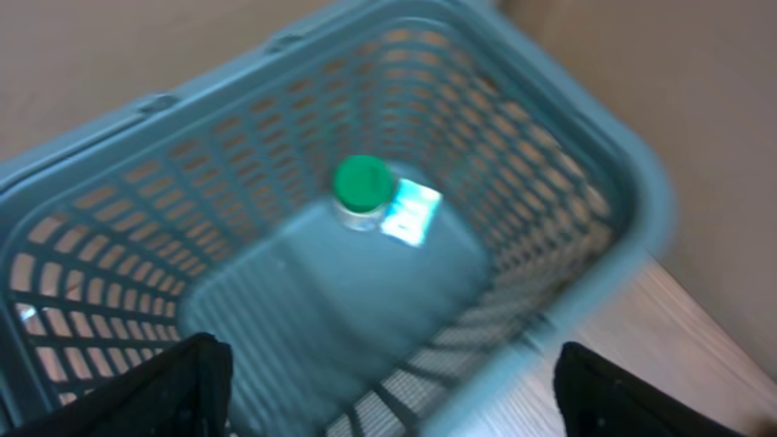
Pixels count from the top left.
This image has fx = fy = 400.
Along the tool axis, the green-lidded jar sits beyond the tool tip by 36.2 centimetres.
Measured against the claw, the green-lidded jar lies left.
